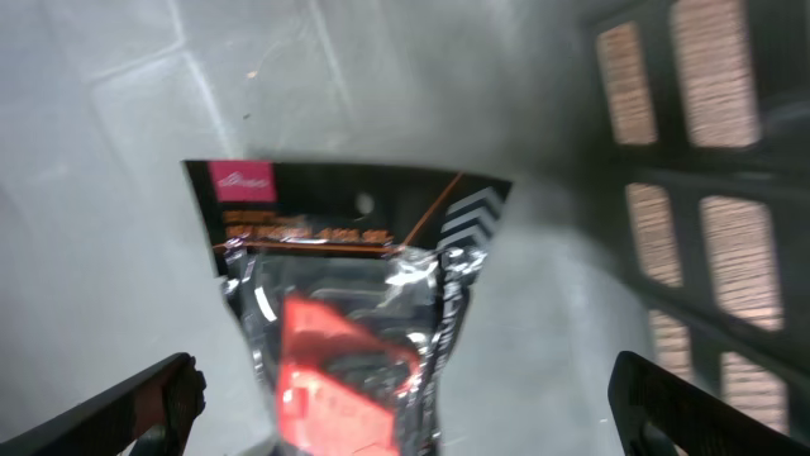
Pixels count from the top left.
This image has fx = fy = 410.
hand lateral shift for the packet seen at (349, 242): left: 15 millimeters
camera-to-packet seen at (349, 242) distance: 114 millimeters
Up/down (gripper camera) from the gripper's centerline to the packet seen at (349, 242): up
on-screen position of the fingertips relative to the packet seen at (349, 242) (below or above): below
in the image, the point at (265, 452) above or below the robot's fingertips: below
